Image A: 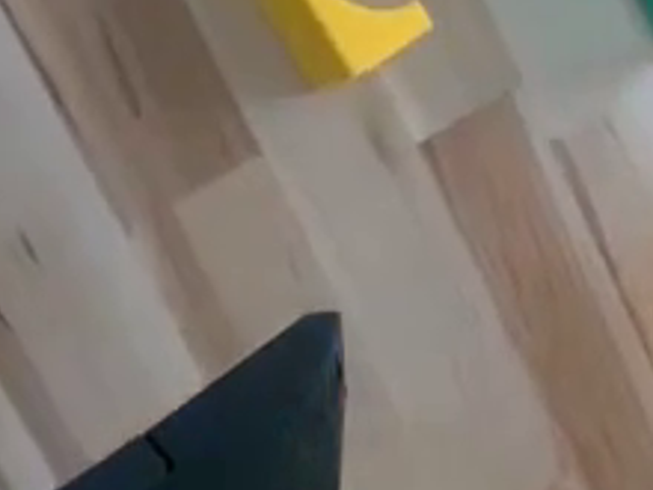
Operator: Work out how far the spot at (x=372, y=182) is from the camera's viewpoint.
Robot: 11.4 in
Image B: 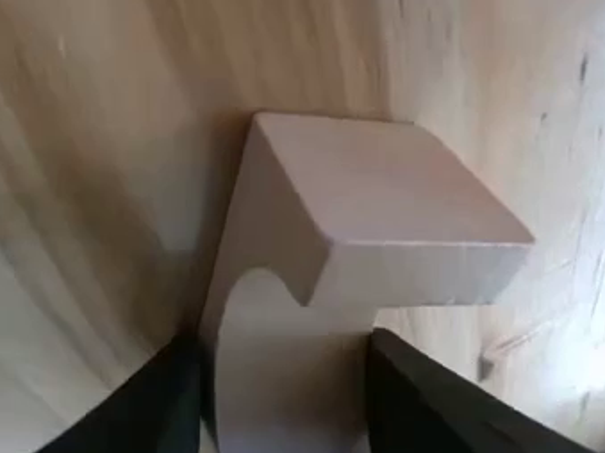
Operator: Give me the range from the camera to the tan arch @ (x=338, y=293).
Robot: 2.7 in
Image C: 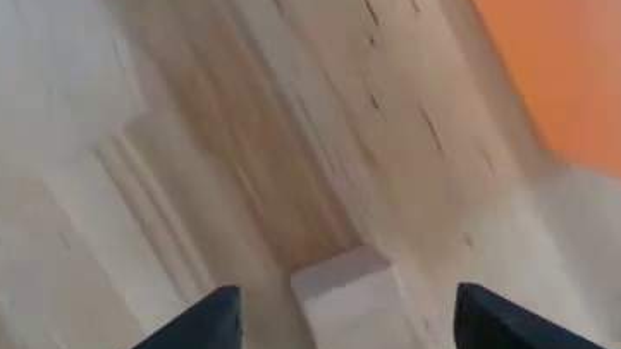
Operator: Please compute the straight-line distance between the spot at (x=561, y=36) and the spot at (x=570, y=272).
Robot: 3.7 in
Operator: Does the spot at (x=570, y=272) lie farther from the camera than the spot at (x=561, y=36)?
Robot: Yes
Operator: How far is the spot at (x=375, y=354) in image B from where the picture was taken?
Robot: 3.7 in
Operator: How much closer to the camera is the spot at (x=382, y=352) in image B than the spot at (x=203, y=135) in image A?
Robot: 6.9 in
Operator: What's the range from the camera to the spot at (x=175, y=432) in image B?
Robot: 2.9 in
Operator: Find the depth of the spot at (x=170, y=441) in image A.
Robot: 3.0 in
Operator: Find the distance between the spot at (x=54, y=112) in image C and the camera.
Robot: 6.7 in
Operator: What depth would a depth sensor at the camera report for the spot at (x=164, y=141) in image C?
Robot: 6.9 in
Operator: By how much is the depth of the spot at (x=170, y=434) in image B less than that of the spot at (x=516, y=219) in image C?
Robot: 5.0 in
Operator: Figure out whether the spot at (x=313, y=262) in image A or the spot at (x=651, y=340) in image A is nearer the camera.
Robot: The spot at (x=313, y=262) in image A
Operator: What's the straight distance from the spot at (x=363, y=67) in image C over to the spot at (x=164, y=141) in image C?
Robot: 2.7 in
